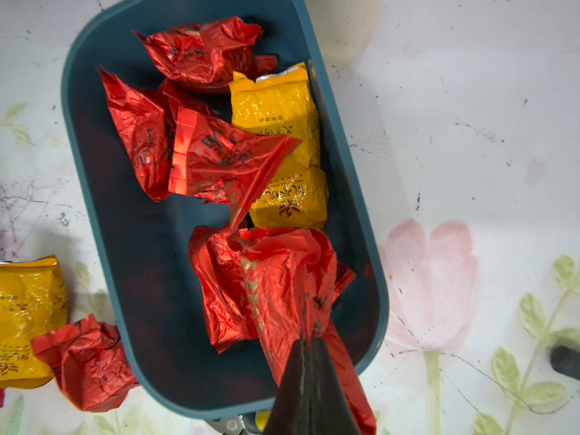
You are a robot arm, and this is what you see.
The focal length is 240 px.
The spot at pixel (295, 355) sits 8.3 centimetres from the camera.
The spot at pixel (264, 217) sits 18.7 centimetres from the camera.
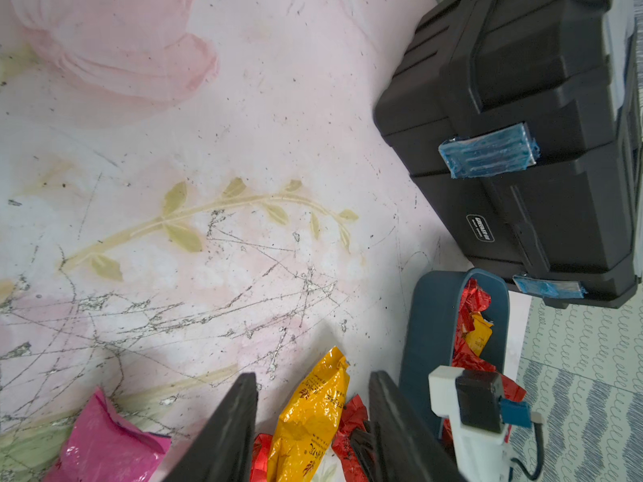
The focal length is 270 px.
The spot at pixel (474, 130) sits 24.3 centimetres from the camera.
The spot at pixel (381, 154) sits 32.6 centimetres from the camera.
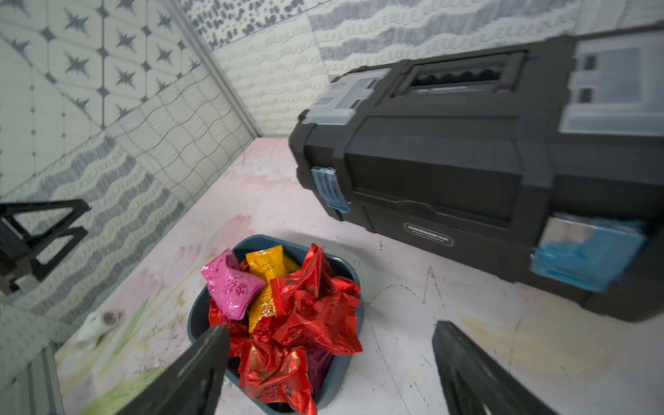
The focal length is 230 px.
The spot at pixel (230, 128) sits 79.8 centimetres from the camera.
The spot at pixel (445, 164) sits 20.8 centimetres from the camera.
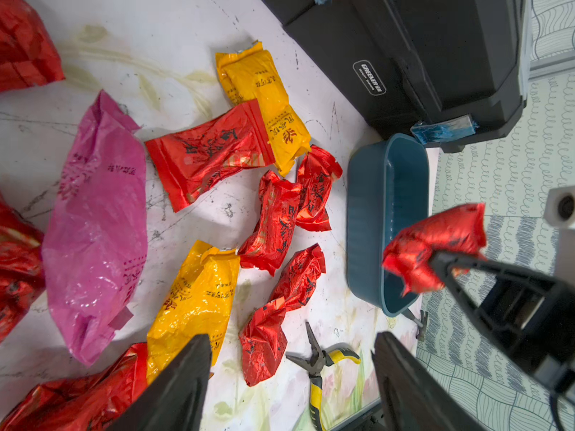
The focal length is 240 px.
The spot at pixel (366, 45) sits 24.9 centimetres from the camera.
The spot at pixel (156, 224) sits 19.6 centimetres from the camera.
